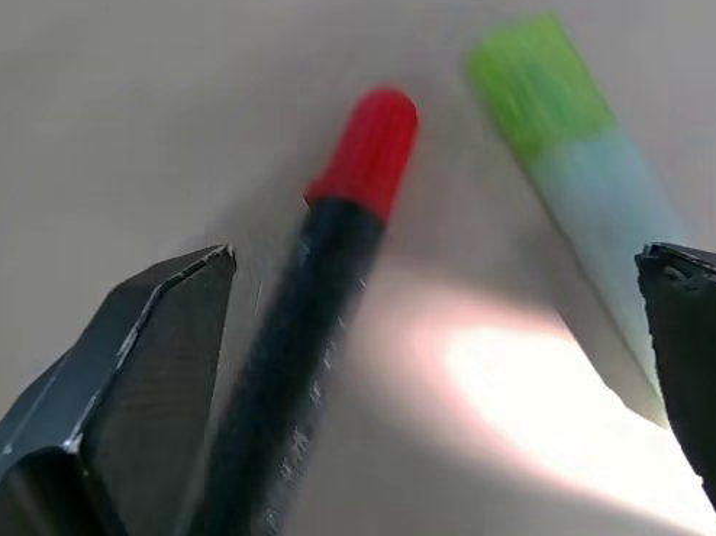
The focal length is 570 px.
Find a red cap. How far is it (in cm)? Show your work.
Position in the image: (365, 168)
Edge pixels: (340, 142), (406, 165)
Size in pixels = sqrt((406 - 340)^2 + (165 - 142)^2) = 70 px
True size ≈ 1.6 cm
Depth = focal length * true size / size in pixels = 570 * 1.6 / 70 = 13.0 cm
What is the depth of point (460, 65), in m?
0.148
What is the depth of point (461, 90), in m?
0.146
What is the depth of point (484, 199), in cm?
13.7
